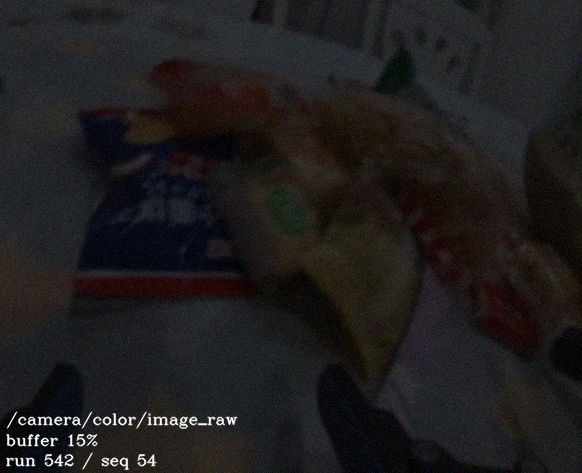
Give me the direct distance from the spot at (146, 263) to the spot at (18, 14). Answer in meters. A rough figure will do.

0.46

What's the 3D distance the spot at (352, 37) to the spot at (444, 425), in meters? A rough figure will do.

1.22

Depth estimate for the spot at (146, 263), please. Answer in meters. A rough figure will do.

0.14

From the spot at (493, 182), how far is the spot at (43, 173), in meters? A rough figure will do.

0.27

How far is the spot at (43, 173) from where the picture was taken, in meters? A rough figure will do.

0.17

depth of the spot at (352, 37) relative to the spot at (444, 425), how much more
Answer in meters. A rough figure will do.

0.99

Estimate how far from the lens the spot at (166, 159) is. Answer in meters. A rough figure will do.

0.17

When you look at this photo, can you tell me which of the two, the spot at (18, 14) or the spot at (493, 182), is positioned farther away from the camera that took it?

spot at (18, 14)

